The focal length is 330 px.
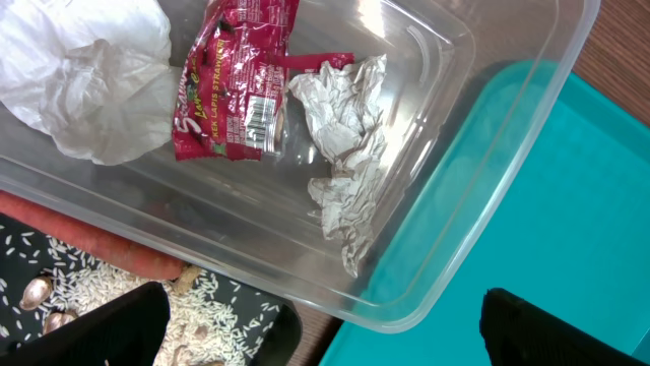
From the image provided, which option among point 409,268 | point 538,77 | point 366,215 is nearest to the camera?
point 538,77

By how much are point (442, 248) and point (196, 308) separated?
18.4 cm

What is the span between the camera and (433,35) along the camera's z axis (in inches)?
8.97

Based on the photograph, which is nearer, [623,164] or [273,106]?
[273,106]

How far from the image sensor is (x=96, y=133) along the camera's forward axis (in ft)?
0.507

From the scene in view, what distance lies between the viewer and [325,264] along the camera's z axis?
25.3 centimetres

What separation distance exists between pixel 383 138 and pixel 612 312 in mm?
290

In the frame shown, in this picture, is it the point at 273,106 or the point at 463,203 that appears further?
the point at 273,106

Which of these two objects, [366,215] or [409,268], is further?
[366,215]

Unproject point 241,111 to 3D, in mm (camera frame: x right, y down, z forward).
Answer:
(-53, -45, 205)

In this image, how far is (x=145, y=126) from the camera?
174 millimetres

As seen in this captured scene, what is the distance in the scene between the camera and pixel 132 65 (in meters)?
0.168

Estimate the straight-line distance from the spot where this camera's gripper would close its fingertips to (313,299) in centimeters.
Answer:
6.0

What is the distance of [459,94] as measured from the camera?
239mm

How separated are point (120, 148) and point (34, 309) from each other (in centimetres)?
15.9

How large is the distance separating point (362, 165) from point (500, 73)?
4.80 inches

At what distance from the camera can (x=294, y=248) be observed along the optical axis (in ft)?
0.801

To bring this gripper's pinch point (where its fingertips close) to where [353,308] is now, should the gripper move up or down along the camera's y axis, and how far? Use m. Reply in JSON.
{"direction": "down", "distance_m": 0.026}

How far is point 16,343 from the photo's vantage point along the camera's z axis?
0.228 m

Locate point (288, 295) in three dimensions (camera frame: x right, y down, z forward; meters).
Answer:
(-0.017, 0.049, 0.146)

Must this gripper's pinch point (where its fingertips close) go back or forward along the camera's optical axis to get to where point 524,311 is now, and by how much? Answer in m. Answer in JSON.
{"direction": "back", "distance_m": 0.018}

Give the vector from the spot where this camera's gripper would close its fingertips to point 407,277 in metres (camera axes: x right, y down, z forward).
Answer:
(0.043, 0.014, 0.075)

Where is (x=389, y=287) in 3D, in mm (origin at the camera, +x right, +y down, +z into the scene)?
(47, 77, 246)

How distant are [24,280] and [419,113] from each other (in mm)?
297

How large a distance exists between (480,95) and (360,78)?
9.7 centimetres

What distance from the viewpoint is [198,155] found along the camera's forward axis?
0.620 feet

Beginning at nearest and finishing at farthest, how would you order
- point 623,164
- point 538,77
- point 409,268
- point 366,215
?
point 538,77
point 409,268
point 366,215
point 623,164
